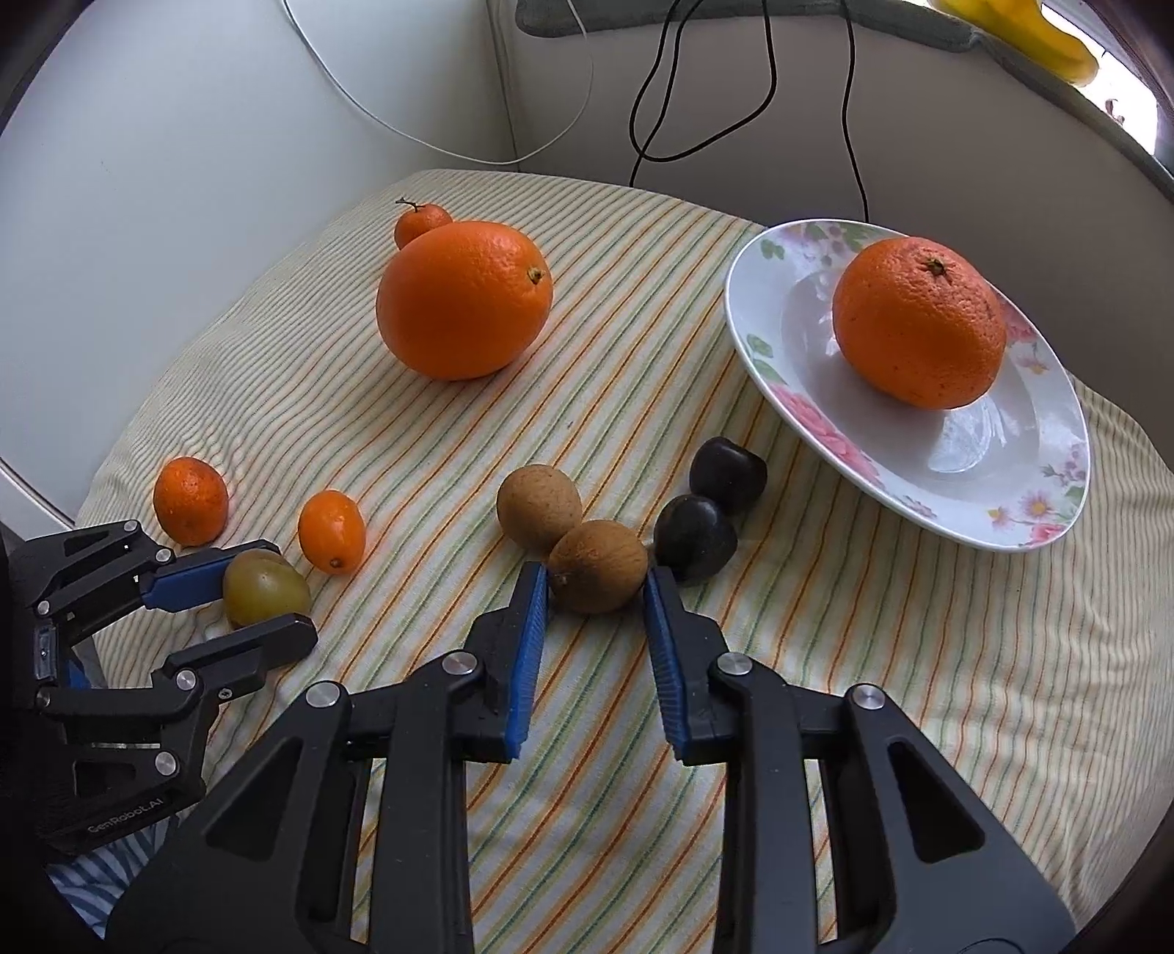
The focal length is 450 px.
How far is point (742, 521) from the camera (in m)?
0.14
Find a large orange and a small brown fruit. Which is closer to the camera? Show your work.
Large orange: at (462, 299), depth ≈ 14.5 cm
Small brown fruit: at (596, 564), depth ≈ 11.2 cm
Compare the depths: 11.2 < 14.5
Answer: small brown fruit
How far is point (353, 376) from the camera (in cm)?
19.6
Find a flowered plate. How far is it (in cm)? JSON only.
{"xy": [886, 448], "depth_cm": 13.9}
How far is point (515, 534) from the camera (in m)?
0.13
